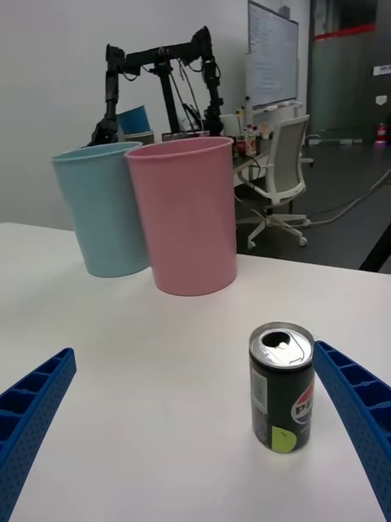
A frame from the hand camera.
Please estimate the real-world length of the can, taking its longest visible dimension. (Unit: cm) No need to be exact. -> 11
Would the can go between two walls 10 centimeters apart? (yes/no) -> Yes.
